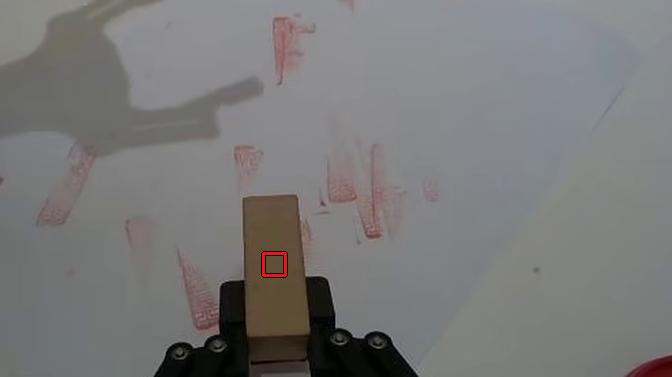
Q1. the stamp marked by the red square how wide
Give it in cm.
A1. 1.8 cm, roughly.

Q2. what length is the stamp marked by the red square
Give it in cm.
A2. I'd guess 5.0 cm.

